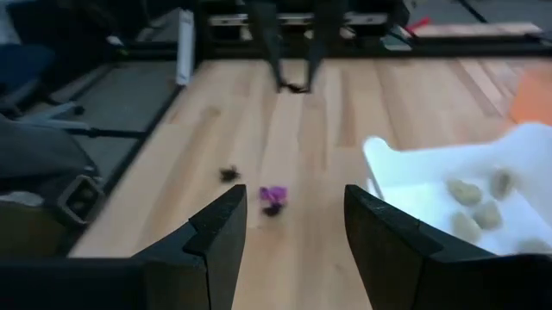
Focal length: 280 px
the white tray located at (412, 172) left-right offset from the jaws (cm; count left as positive): -14.5
camera-to-white tray distance (cm): 31.6
the black spider located at (230, 175) fingertip range (cm): 26.6
